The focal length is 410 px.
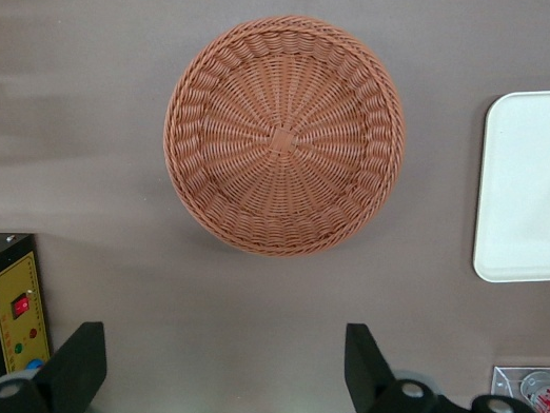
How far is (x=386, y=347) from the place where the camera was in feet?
2.096

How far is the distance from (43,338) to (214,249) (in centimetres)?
30.0

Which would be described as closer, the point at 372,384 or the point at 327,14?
the point at 372,384

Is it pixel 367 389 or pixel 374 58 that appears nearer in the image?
pixel 367 389

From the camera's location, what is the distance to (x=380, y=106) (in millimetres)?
496

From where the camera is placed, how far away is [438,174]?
0.565 m

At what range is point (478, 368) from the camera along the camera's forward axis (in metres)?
0.649

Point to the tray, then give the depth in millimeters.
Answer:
(535,188), 570 millimeters

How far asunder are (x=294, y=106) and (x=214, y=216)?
0.578 ft

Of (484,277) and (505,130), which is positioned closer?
(505,130)

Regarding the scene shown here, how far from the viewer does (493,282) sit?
608mm

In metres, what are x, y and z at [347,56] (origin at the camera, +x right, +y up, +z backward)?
(0.085, 0.177, -0.480)

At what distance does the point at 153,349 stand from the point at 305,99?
44.5 cm

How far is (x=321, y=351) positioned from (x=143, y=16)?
21.30 inches

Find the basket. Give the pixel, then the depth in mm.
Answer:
[282,135], 536 mm

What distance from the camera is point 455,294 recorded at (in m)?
0.615

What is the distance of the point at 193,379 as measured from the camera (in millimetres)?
655

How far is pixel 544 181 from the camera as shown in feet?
1.864

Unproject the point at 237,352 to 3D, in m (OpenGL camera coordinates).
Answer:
(-0.059, -0.228, -0.641)
